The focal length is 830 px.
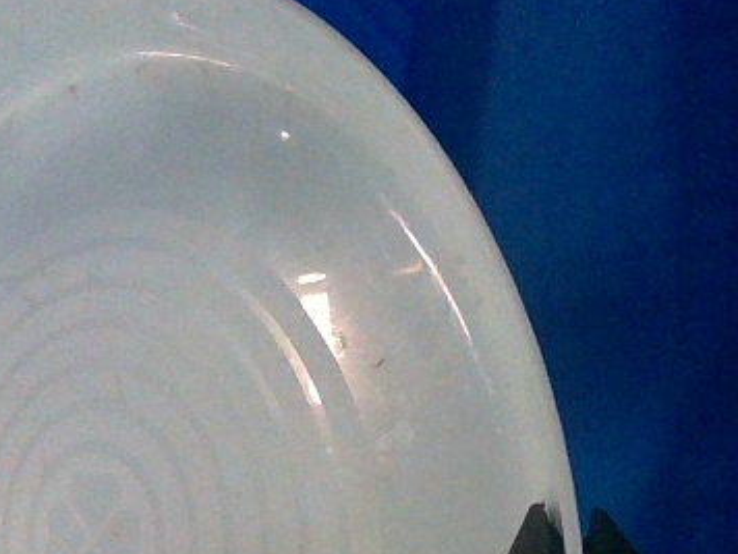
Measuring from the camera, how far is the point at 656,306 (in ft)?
1.086

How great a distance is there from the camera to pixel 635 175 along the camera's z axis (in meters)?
0.365

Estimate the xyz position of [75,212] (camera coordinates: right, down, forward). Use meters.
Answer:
(-0.049, -0.011, 0.150)

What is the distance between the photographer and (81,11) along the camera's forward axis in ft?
0.462

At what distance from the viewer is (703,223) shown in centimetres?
32.7

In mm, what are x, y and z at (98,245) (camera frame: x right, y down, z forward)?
(-44, -5, 147)

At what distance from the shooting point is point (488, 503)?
0.097 m

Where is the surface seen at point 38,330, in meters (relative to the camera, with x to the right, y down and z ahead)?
(-0.056, 0.010, 0.152)

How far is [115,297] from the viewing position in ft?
0.469

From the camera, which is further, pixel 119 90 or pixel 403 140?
pixel 119 90

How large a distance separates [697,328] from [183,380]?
23.7cm

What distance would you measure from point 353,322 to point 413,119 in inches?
1.25

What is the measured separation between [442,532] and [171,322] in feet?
0.190

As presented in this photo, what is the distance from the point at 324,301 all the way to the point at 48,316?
0.057 meters

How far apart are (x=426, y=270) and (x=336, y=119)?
25mm

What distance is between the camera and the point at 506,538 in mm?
100

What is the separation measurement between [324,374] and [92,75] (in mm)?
66

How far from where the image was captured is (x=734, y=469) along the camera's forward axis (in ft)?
0.939

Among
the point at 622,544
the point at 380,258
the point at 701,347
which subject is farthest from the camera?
the point at 701,347

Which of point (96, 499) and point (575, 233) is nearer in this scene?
point (96, 499)

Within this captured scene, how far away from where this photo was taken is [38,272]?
6.07 inches

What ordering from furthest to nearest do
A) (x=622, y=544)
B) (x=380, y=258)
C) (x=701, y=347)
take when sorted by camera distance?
(x=701, y=347), (x=380, y=258), (x=622, y=544)
